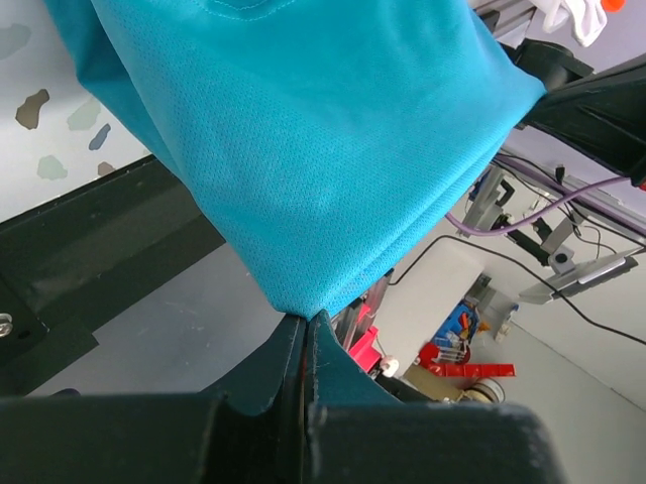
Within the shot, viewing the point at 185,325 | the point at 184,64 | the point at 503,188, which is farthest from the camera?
the point at 503,188

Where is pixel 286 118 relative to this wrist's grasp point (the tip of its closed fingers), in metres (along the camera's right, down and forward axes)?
(-0.008, -0.073, 0.002)

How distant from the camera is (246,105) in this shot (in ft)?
0.470

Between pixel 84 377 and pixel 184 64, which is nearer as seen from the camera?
pixel 184 64

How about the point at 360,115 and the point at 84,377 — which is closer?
the point at 360,115

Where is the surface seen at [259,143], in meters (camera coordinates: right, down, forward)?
(-0.025, -0.037, 0.141)

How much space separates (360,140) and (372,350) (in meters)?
0.961

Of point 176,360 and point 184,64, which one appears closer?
point 184,64

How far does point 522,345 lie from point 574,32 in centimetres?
286.1

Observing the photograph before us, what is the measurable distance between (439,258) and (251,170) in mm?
2976

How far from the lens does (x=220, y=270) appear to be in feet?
1.186

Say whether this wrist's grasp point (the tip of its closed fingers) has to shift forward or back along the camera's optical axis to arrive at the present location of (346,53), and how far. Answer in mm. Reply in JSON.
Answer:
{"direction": "forward", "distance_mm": 46}

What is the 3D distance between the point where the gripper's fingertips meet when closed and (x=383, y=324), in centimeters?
252.2

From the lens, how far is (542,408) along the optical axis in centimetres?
259.3

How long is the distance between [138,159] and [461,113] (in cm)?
18.3

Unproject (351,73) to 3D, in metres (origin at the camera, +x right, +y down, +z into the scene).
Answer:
(0.011, -0.083, 0.189)

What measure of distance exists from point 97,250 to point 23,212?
5.0 centimetres

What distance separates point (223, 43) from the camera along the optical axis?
164 millimetres

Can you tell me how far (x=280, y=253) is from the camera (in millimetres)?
132

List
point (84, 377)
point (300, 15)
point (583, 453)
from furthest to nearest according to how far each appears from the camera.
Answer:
point (583, 453), point (84, 377), point (300, 15)

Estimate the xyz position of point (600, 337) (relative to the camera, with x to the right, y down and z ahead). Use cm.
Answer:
(183.6, 62.5, 264.0)

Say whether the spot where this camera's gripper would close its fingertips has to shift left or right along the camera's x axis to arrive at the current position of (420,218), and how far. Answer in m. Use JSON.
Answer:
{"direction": "right", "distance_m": 0.044}

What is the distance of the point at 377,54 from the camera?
0.652 feet

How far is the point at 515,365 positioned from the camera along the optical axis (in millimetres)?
2756

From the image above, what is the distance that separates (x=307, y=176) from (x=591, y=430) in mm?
3229

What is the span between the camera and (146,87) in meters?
0.135

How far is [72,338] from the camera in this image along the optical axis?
0.870ft
